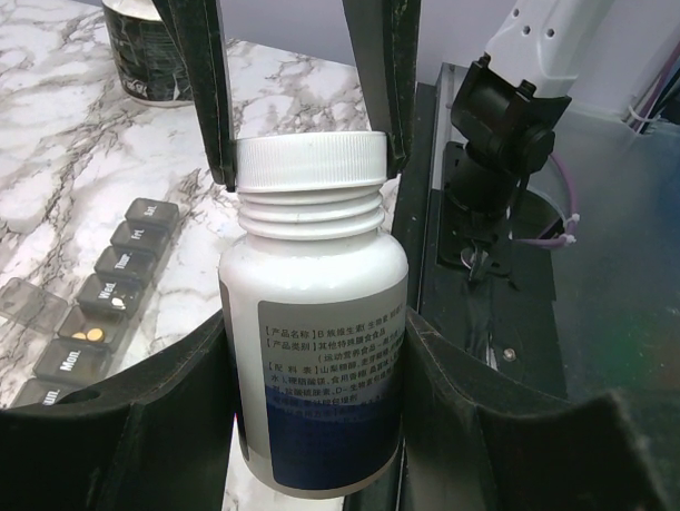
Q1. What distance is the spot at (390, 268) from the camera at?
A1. Roughly 0.104 m.

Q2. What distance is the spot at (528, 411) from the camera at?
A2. Roughly 0.064 m.

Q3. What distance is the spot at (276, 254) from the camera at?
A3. Roughly 0.099 m.

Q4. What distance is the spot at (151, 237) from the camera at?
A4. Roughly 0.357 m.

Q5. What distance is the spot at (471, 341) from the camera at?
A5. Roughly 0.363 m.

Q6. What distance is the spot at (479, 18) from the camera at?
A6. Roughly 0.613 m.

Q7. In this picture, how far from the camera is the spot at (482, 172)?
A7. Approximately 0.417 m.

